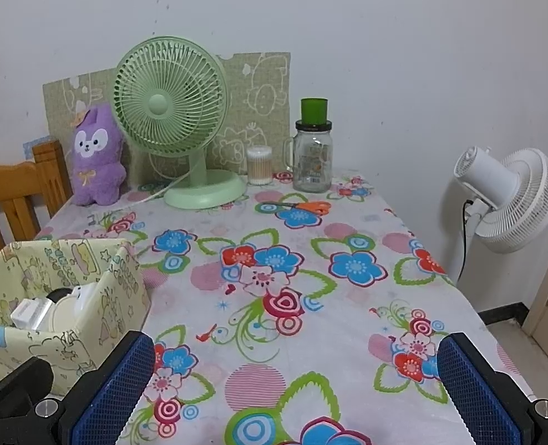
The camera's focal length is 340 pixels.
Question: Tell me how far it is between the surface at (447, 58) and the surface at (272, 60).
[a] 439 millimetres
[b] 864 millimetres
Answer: a

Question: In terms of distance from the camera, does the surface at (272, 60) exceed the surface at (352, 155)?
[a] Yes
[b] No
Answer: b

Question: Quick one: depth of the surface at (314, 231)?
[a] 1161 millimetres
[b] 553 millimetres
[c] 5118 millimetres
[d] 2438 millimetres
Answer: b

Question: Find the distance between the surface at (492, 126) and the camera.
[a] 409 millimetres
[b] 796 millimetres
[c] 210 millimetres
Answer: b

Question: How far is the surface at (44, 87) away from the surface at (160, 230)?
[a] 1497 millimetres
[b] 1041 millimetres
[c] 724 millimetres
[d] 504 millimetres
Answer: d

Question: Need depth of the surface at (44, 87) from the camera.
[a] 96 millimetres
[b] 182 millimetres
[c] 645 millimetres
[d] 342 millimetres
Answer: c

